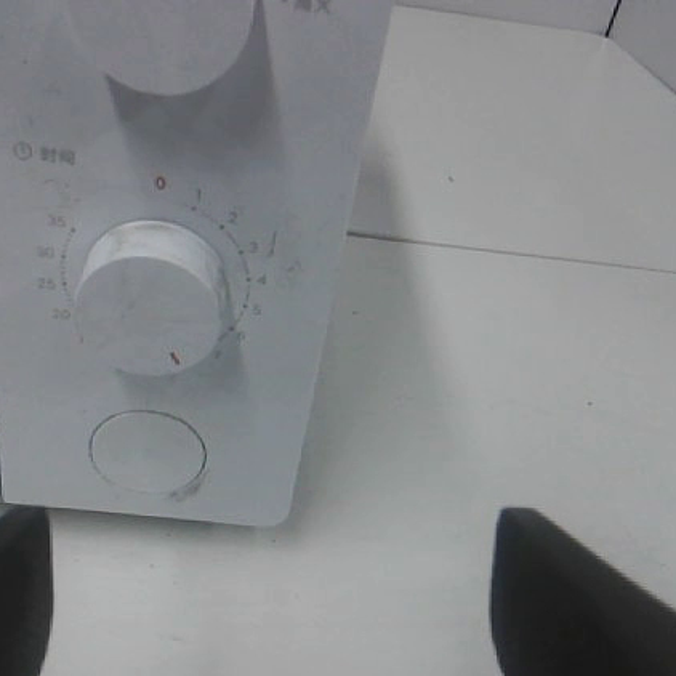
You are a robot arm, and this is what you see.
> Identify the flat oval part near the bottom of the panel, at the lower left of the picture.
a push button
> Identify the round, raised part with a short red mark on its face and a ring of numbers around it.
a timer knob
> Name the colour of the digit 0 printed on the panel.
red
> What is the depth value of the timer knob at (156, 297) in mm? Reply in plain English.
193 mm.
